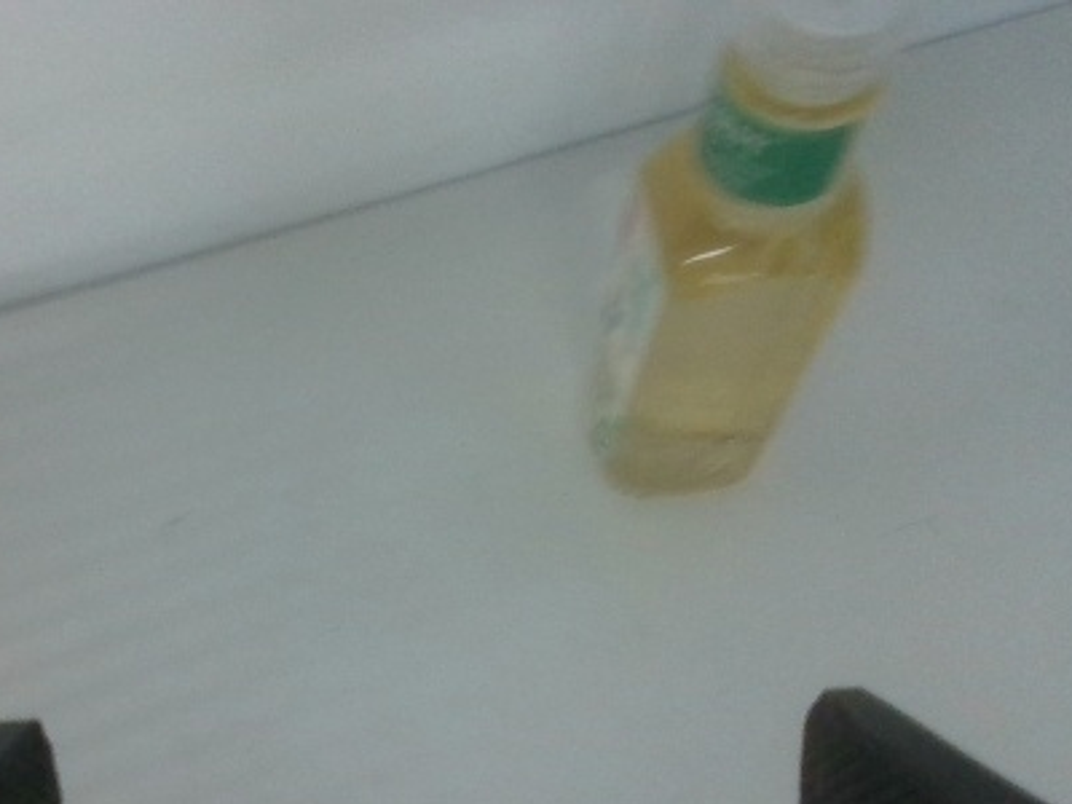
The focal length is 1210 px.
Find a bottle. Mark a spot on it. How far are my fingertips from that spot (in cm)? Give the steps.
Where the fingertips would meet: pixel (444, 798), depth ≈ 11.9 cm
Bottle: pixel (746, 223), depth ≈ 31.9 cm
Forward = object depth - fingertip depth = 31.9 - 11.9 = 20.0 cm
Right of the fingertips ≈ 8.6 cm
Down from the fingertips ≈ -9.9 cm
Total distance = sqrt(forward^2 + right^2 + down^2) = sqrt(20.0^2 + 8.6^2 + (-9.9)^2) = 23.9 cm
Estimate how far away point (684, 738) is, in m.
0.41
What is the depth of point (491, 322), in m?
0.50
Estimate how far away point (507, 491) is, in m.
0.46
